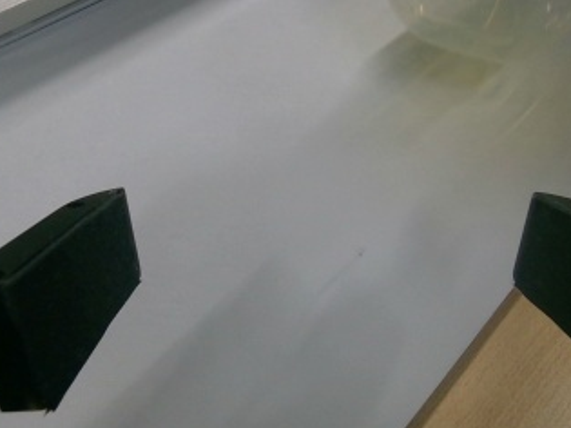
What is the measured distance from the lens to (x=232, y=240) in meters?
0.143

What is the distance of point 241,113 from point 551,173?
5.20 inches

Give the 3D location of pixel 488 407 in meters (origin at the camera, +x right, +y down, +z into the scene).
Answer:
(0.068, 0.064, 0.128)

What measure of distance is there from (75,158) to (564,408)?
0.669ft

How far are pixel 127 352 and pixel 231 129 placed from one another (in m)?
0.096

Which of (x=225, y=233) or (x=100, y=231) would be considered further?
(x=225, y=233)

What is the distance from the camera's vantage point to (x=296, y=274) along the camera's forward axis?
0.445ft

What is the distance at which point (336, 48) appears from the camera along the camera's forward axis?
0.647ft

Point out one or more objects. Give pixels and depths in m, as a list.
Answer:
- wooden edge strip (541, 358): 0.135 m

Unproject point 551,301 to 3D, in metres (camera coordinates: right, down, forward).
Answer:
(0.055, 0.018, 0.079)

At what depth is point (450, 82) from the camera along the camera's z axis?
0.183 metres

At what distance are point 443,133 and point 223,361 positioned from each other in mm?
126

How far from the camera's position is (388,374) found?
11.8cm

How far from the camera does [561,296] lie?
3.04 inches

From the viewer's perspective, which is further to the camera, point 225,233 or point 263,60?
point 263,60

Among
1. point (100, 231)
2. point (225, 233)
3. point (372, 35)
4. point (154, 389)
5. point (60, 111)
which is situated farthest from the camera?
point (372, 35)

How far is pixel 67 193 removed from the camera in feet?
0.514

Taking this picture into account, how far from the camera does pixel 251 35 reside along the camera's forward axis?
0.204 metres
